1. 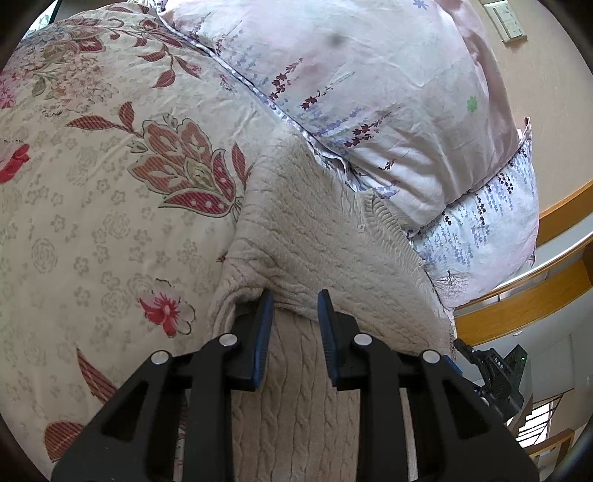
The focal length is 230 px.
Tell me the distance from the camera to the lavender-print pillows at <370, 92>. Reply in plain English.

It's roughly 185 mm from the lens.

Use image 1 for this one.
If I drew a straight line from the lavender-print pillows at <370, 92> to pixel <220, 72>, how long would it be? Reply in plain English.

roughly 161 mm

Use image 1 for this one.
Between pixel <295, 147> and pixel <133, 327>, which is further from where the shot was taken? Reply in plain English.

My answer is pixel <295, 147>.

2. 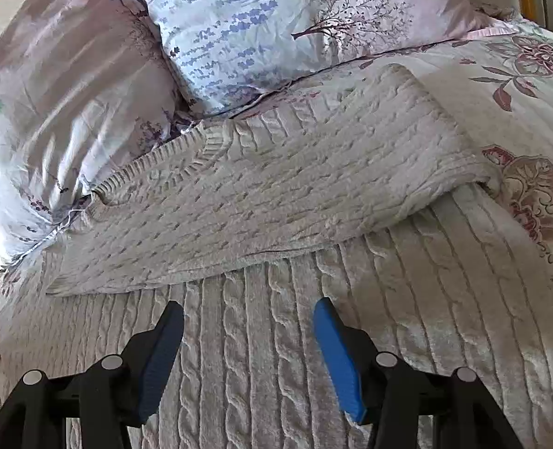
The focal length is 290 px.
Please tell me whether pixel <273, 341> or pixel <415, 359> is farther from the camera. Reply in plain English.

Pixel <273, 341> sits farther back.

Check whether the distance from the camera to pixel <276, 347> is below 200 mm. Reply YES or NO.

YES.

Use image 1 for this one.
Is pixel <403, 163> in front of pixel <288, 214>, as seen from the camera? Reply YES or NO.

NO.

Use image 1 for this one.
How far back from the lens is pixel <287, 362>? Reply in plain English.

Around 118 mm.

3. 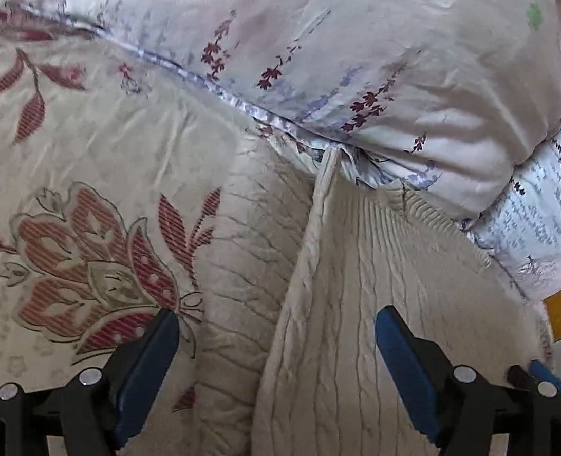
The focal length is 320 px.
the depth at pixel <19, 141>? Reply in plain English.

Maybe 112 mm.

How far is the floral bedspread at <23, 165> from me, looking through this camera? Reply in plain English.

It's roughly 110 mm from the lens.

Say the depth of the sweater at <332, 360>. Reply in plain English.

148 mm.

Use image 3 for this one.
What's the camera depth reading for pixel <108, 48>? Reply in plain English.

The camera is 175 mm from pixel <108, 48>.

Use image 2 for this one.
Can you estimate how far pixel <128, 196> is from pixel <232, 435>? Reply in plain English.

It comes to 274 mm.

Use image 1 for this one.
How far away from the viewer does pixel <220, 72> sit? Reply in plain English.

The camera is 188 mm from pixel <220, 72>.

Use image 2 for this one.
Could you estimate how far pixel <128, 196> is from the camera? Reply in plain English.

Depth: 294 mm.

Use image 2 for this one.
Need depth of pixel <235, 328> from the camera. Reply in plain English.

Close to 140 mm.

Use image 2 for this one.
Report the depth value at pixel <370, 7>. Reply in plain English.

About 226 mm.

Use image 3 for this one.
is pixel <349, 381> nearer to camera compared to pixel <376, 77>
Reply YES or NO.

YES.

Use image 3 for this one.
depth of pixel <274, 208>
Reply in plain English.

About 167 mm.

